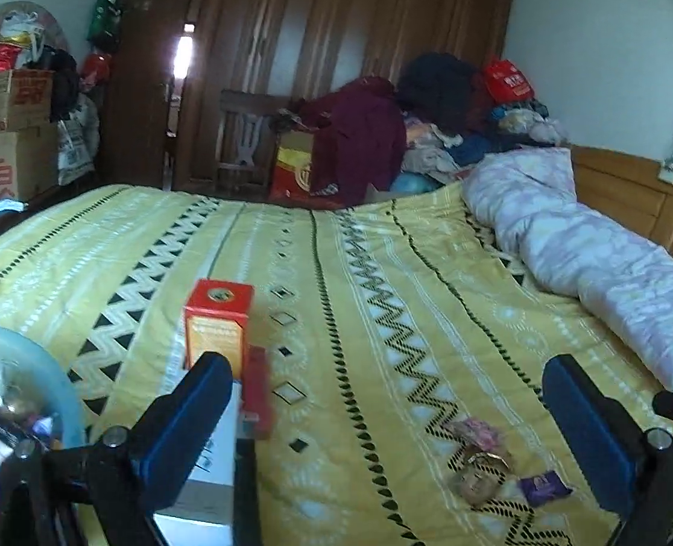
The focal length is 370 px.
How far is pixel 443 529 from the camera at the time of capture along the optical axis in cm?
31.6

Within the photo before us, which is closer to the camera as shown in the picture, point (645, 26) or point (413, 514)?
point (413, 514)

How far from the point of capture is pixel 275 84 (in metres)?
1.892

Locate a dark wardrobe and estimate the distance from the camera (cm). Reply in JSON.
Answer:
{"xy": [351, 43], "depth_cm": 183.8}

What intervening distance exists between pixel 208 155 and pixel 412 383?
73.54 inches

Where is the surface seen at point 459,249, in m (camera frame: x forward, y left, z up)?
(1.168, -0.404, 0.076)

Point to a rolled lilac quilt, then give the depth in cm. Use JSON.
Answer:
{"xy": [629, 272], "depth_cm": 68.5}

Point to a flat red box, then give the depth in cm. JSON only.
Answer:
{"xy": [258, 399], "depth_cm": 46.1}

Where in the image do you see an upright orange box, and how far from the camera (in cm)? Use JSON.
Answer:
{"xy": [219, 326], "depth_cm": 38.6}

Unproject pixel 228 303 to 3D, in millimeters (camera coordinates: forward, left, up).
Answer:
(397, 120, -34)

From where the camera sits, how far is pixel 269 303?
70.7 cm

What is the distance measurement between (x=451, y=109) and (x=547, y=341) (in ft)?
4.274

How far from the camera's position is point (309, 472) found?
1.237 feet

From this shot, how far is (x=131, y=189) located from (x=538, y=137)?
1.710 metres

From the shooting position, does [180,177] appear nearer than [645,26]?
No

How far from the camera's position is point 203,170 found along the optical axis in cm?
201.1

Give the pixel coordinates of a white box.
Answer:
(210,489)

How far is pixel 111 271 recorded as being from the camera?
26.19 inches

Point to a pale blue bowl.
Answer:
(53, 381)

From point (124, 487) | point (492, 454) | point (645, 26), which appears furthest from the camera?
point (645, 26)

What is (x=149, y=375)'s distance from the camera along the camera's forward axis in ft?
1.496

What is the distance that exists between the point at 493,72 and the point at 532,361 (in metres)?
1.631

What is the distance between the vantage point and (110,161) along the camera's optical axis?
2236 mm
